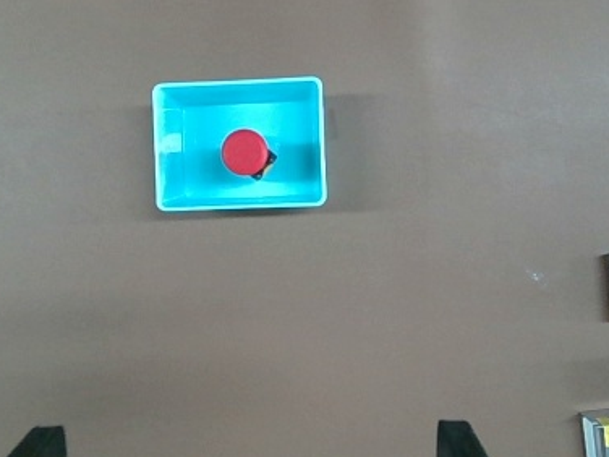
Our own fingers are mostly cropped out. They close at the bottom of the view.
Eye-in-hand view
the button vertical misalignment, end effector frame = Up: 0.07 m.
the box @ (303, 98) vertical misalignment, end effector frame = Up: 0.12 m.
the box forward separation from the fingertips along the gripper's axis = 0.42 m.
forward reach from fingertips to the button = 0.36 m.
the box L/R of the gripper = Right.
the button lateral offset relative to the gripper = Left: 0.03 m.
